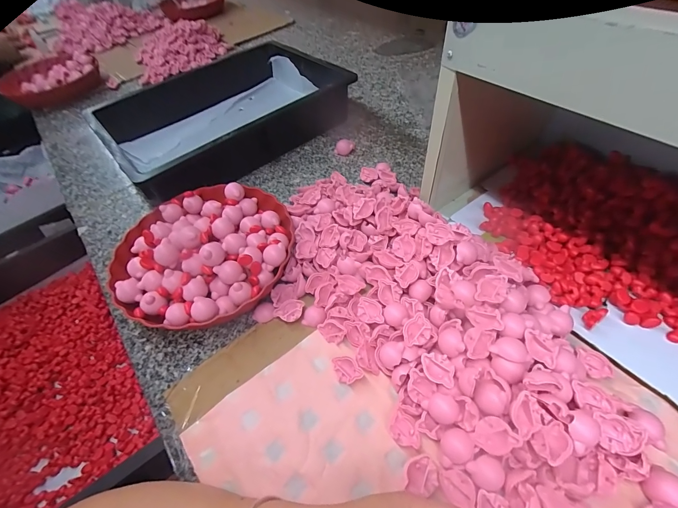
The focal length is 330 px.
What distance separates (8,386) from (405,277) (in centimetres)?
75.5

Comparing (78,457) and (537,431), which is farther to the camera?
(78,457)

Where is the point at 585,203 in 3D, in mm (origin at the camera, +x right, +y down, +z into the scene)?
(334, -68, 441)

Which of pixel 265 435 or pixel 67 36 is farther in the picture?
pixel 67 36

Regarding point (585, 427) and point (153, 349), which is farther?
point (153, 349)

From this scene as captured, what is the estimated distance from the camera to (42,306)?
2.292ft

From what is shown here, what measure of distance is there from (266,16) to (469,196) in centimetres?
100.5

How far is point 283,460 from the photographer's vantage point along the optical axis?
0.31m

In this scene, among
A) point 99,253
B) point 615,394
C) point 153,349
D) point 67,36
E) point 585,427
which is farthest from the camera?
point 67,36

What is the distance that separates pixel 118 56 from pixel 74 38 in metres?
0.10

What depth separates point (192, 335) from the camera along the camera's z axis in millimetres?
409

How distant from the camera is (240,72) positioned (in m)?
0.74

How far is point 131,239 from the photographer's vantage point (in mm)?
451

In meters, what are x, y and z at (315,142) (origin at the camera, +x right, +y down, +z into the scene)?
(-0.046, -0.221, 0.646)

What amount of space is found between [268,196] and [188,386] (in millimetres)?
273

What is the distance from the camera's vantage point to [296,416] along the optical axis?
33.3 cm

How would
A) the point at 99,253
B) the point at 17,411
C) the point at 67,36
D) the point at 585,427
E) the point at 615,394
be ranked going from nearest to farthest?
the point at 585,427 → the point at 615,394 → the point at 99,253 → the point at 17,411 → the point at 67,36

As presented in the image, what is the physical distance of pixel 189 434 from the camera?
0.33 meters

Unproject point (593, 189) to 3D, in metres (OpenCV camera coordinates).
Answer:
(0.349, -0.089, 0.448)

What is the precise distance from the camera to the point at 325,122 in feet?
2.15

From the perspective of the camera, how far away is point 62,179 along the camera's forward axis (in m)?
0.61

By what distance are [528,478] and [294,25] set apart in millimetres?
1218

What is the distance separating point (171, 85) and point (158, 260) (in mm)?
452
